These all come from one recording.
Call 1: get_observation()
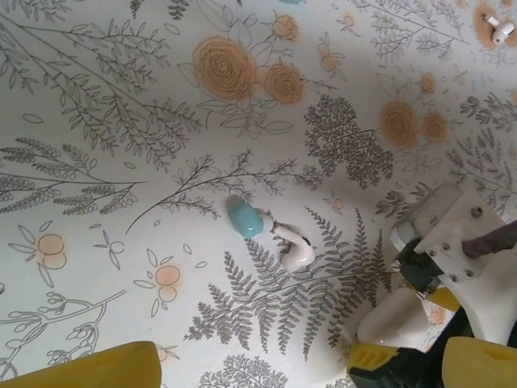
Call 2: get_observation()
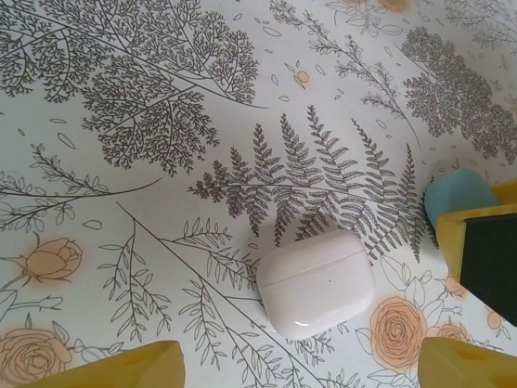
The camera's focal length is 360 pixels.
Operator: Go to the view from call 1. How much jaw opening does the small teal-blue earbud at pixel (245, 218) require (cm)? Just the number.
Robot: 2.3
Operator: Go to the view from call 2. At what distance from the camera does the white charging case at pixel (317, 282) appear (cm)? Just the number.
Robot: 16.9
